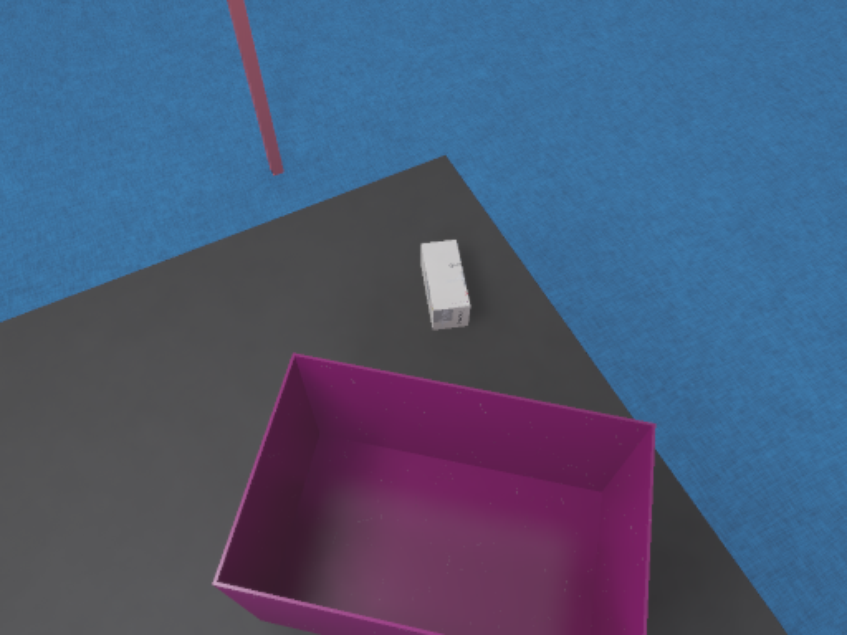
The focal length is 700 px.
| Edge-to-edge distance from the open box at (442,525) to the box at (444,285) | 159 millimeters |
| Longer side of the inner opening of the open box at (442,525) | 320 millimeters |
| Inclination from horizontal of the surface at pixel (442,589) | 0° |
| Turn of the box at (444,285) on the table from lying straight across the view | 82° |
